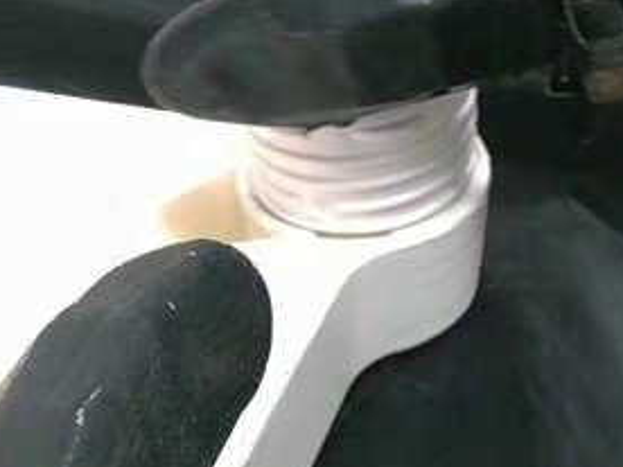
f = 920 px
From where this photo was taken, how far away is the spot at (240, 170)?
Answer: 0.190 meters
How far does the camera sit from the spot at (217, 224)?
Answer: 0.193 meters
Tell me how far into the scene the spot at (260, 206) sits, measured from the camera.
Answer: 0.182 meters
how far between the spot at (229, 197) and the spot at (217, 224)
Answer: 0.006 meters
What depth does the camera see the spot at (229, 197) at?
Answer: 0.195 meters
